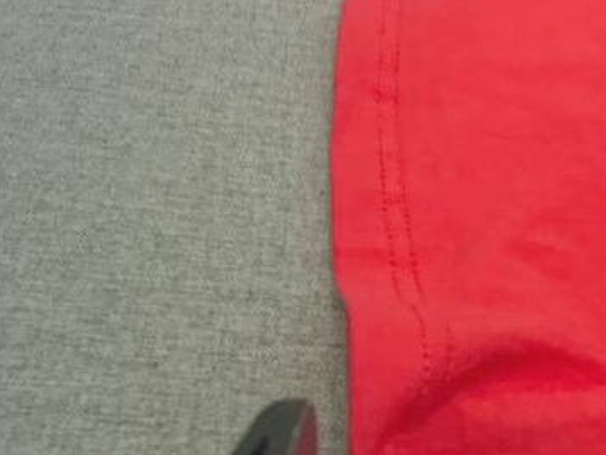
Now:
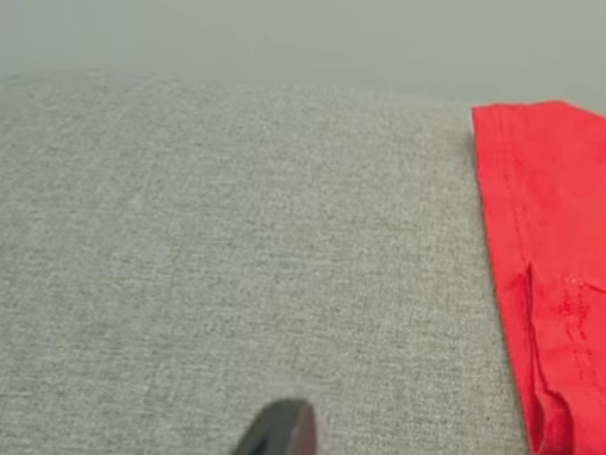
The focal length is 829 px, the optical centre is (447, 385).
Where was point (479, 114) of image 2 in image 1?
out of view
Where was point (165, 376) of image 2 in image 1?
out of view
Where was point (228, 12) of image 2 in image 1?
out of view
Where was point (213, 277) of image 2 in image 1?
out of view
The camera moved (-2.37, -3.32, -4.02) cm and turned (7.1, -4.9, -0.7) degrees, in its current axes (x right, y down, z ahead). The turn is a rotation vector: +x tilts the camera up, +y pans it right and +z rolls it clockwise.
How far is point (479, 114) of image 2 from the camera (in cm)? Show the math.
In image 1: out of view, so can't triangulate
Estimated depth ≈ 37.3 cm
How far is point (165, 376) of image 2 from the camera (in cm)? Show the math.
In image 1: out of view, so can't triangulate
Estimated depth ≈ 24.9 cm
